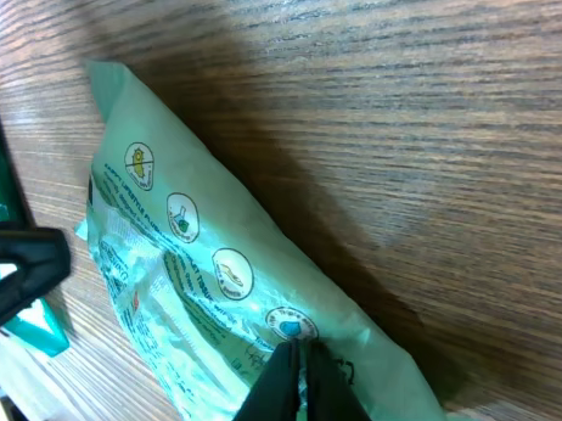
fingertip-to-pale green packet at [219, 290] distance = 1 inch.
